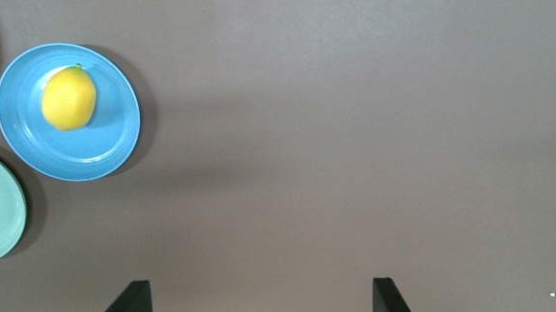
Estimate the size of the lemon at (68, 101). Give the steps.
Real span ≈ 7.6 cm
Edges: (55, 74), (82, 127)
Apparent span = √((82 - 55)² + (127 - 74)²) = 59 px
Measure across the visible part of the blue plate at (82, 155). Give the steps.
Real span ≈ 19.7 cm
Edges: (68, 44), (68, 180)
Apparent span = 180 - 44 = 136 px
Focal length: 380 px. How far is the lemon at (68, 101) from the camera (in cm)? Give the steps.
Depth = focal length × real span / apparent span = 380 × 7.6 / 59 = 48.9 cm
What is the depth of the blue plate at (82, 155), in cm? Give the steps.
Depth = focal length × real span / apparent span = 380 × 19.7 / 136 = 55.0 cm
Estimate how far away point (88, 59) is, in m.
0.526
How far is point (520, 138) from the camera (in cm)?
59.5
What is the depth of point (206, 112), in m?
0.564
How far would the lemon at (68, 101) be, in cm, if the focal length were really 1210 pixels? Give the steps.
Depth = focal length × real span / apparent span = 1210 × 7.6 / 59 = 155.9 cm
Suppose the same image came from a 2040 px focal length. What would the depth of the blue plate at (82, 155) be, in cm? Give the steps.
Depth = focal length × real span / apparent span = 2040 × 19.7 / 136 = 295.5 cm
